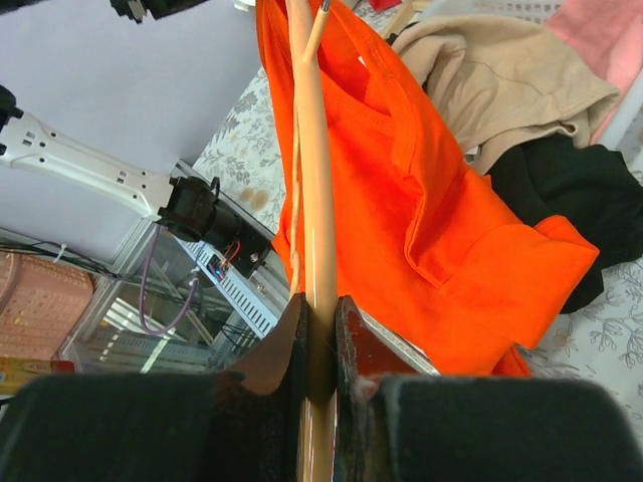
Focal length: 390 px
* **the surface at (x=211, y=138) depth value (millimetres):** 913
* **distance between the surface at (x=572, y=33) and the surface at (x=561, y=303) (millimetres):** 306
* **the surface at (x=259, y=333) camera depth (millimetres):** 584
